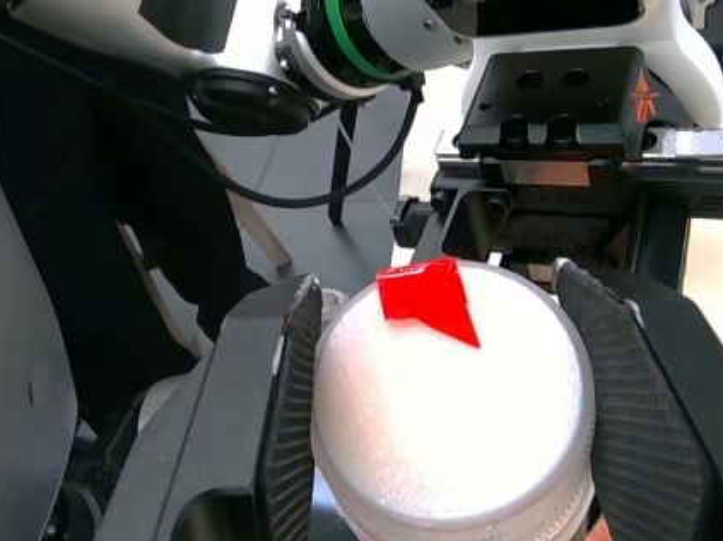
Give the 3D distance separating the surface at (511, 531) and the surface at (646, 523). Give it in mm. Number only.
=> 15
How far off is the surface at (436, 369) from whoever took this picture? Give it in mm. Number only.
=> 89
Looking at this photo, is the surface at (711, 340) or the surface at (303, 321) farther from where the picture was taken?
=> surface at (303, 321)
